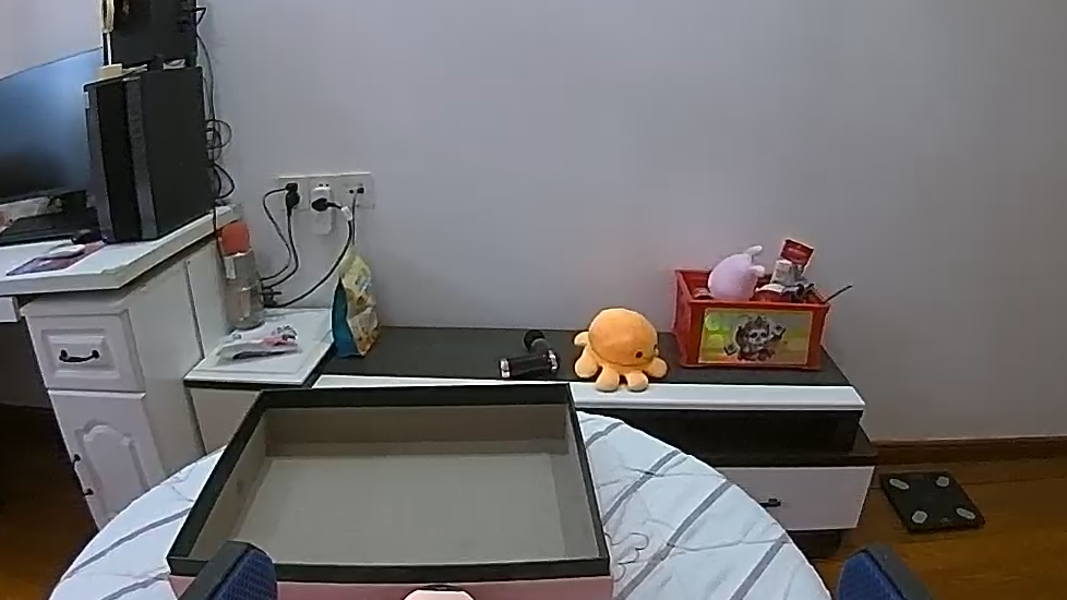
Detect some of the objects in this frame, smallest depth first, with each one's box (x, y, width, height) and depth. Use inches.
black computer tower: [86, 67, 128, 174], 47.4 in
orange octopus plush: [575, 308, 93, 84], 53.7 in
red toy box: [673, 271, 157, 99], 56.5 in
black bathroom scale: [882, 471, 103, 62], 63.4 in

